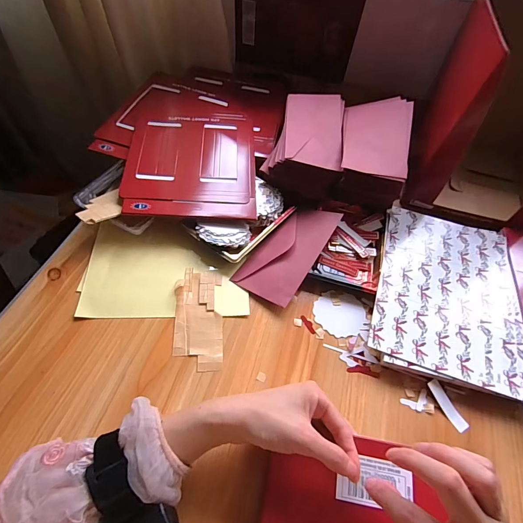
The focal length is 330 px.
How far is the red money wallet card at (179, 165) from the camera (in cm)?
55.4
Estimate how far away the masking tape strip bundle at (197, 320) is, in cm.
43.5
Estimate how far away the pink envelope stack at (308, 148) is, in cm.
55.8
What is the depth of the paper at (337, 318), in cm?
45.3
